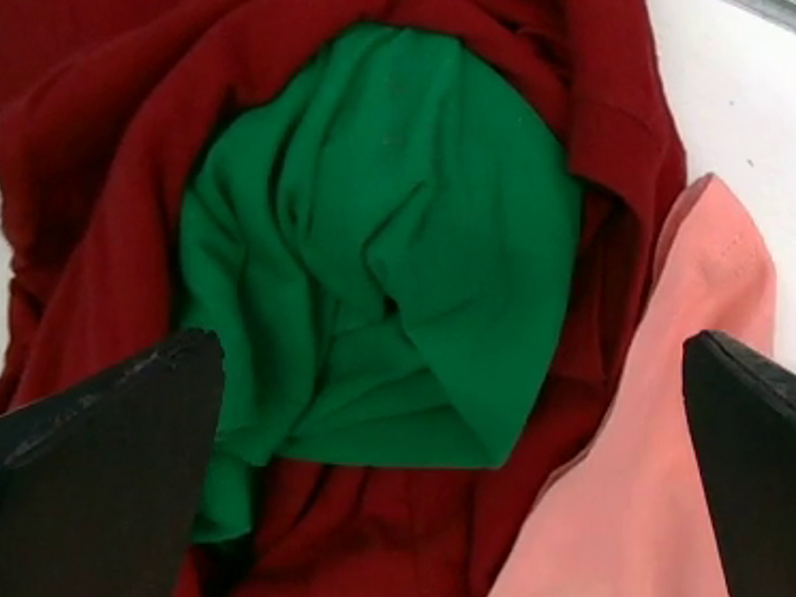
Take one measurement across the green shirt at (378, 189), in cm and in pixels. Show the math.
Actual span ~ 11.9 cm
Edge pixels: (373, 24), (387, 466)
Apparent span = sqrt((387 - 373)**2 + (466 - 24)**2) = 442 px
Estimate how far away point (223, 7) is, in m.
0.213
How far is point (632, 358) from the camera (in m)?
0.240
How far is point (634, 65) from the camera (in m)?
0.217
